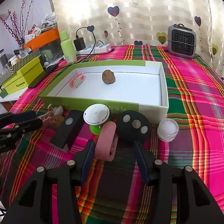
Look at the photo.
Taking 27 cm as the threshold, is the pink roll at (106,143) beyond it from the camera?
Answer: no
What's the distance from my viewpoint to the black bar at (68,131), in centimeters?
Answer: 13.5 cm
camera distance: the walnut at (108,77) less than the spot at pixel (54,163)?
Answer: no
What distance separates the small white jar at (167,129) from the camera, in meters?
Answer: 0.116 m
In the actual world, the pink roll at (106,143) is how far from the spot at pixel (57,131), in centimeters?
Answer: 7.8 cm
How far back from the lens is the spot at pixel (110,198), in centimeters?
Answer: 8.8 cm
